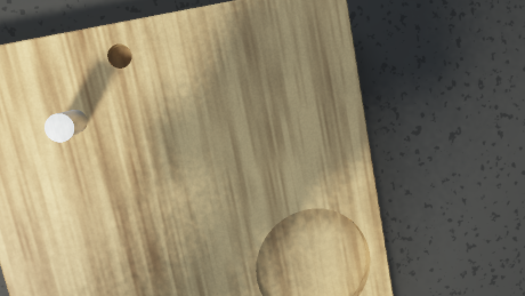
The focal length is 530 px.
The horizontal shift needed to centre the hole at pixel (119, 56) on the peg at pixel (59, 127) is 0.03m.
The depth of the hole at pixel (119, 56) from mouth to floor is 0.01m.
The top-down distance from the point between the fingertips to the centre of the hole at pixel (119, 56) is 0.10m.
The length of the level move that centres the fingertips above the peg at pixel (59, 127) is 0.08m.
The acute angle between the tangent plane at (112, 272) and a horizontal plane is 0 deg.
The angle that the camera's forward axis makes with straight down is 13 deg.
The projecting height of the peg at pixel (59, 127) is 0.03m.
